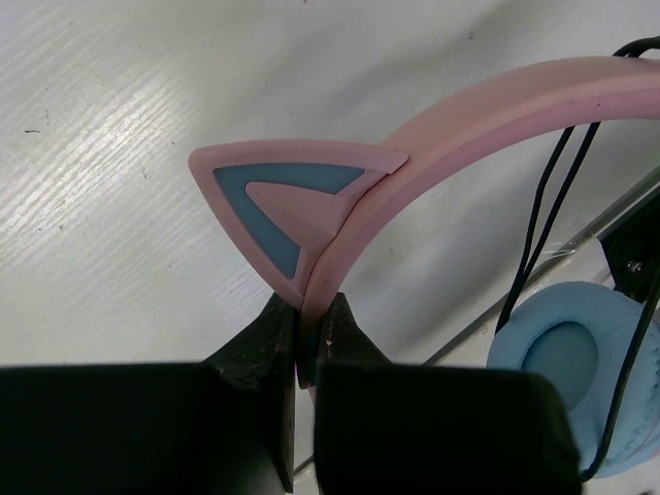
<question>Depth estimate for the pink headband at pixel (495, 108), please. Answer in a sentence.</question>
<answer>The z-distance from the camera to the pink headband at pixel (495, 108) is 94 mm.</answer>
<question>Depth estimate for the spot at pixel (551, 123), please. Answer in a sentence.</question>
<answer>The z-distance from the camera to the spot at pixel (551, 123) is 93 mm.</answer>
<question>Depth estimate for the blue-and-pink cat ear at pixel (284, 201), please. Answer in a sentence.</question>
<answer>The z-distance from the camera to the blue-and-pink cat ear at pixel (284, 201) is 106 mm.</answer>
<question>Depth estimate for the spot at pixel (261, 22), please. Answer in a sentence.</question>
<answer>The z-distance from the camera to the spot at pixel (261, 22) is 219 mm.</answer>
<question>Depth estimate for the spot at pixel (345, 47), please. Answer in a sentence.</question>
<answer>The z-distance from the camera to the spot at pixel (345, 47) is 237 mm.</answer>
